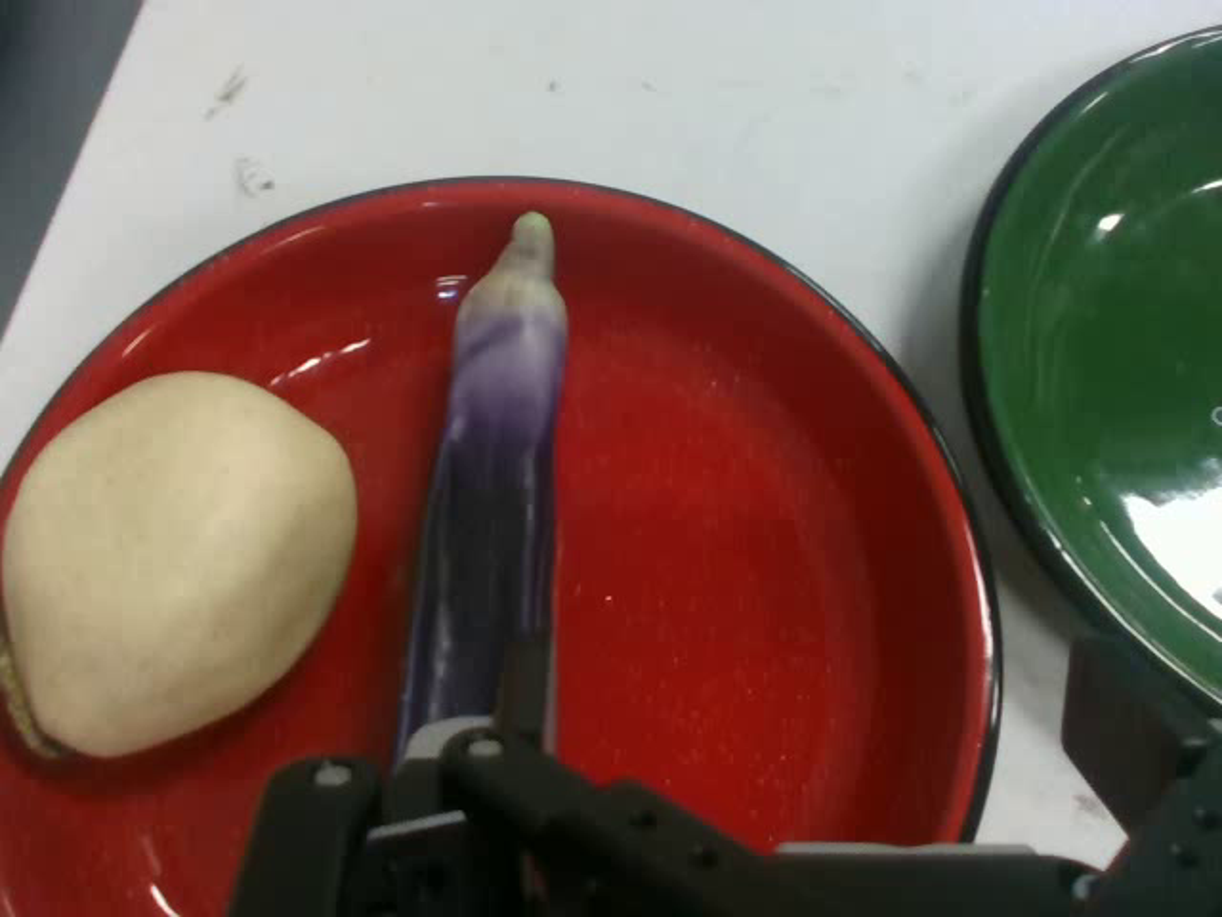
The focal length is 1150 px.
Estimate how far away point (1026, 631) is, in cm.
29.6
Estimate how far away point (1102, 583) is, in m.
0.269
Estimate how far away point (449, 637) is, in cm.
26.7
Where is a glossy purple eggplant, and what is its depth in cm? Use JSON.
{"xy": [487, 554], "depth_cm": 27.6}
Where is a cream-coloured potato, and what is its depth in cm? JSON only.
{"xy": [168, 554], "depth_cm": 24.6}
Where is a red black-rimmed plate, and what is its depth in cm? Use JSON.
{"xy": [764, 575], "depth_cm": 30.3}
